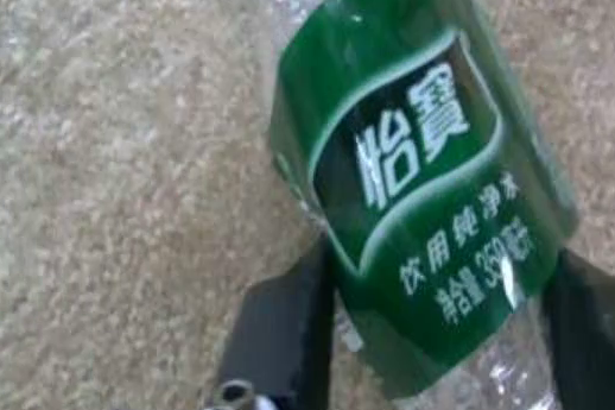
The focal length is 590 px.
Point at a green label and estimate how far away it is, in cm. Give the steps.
Location: (420, 215)
Opposite edges: (321, 213), (527, 110)
Size in pixels = sqrt((527 - 321)**2 + (213 - 110)**2) = 230 px
True size ~ 4.5 cm
Depth = focal length * true size / size in pixels = 590 * 4.5 / 230 = 11.5 cm
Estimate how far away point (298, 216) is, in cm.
16.5
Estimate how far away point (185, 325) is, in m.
0.16
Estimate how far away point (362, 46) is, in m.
0.11
